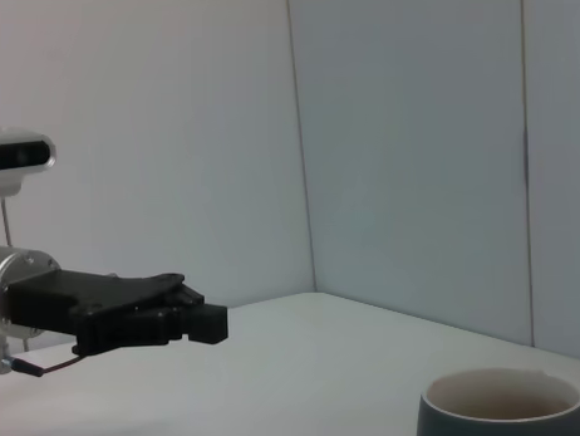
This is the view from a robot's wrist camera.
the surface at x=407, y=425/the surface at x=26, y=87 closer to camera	the surface at x=407, y=425
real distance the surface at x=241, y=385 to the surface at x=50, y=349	28.8 centimetres
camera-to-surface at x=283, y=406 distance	62.4 centimetres
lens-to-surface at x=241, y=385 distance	68.7 centimetres
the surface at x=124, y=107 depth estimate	92.2 centimetres
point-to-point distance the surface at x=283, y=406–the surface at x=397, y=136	35.7 centimetres
